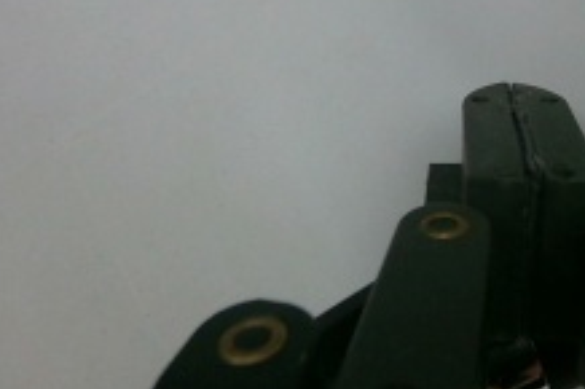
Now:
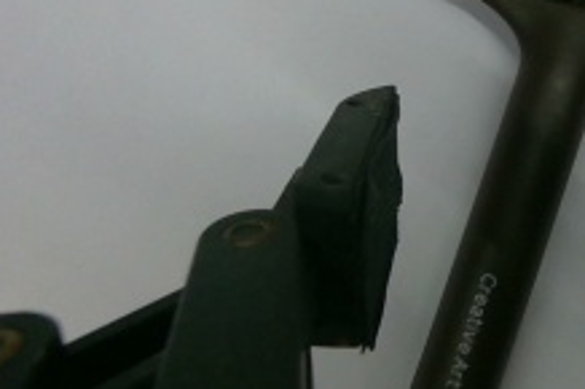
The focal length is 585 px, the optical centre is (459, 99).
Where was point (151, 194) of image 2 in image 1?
[414, 144]
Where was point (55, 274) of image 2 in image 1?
[271, 206]
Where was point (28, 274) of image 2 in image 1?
[242, 197]
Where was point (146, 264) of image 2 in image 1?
[382, 225]
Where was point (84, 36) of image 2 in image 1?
out of view
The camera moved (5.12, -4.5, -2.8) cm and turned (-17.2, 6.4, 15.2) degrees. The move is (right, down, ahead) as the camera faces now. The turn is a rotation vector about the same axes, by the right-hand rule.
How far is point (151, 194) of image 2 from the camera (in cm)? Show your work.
Match in image 1: (414, 144)
Lens distortion: small
Without the rotation = (414, 144) rotated by (17.2, -6.4, -15.2) degrees = (336, -13)
Disparity in y = -13 - 194 = -207 px
Pixels from centre = -13 - 99 = -112 px
Depth = (focal length × move down - pixels from centre × move ahead) / disparity = (585 × (-4.5) - (-112) × (-2.8)) / (-207) = (-2632.5 - 313.6) / (-207) = -2946.1 / (-207) = 14.2 cm
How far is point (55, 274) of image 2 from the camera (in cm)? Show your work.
Match in image 1: (271, 206)
Lens distortion: small
Without the rotation = (271, 206) rotated by (17.2, -6.4, -15.2) degrees = (214, 87)
Disparity in y = 87 - 274 = -187 px
Pixels from centre = 87 - 99 = -12 px
Depth = (focal length × move down - pixels from centre × move ahead) / disparity = (585 × (-4.5) - (-12) × (-2.8)) / (-187) = (-2632.5 - 33.6) / (-187) = -2666.1 / (-187) = 14.3 cm
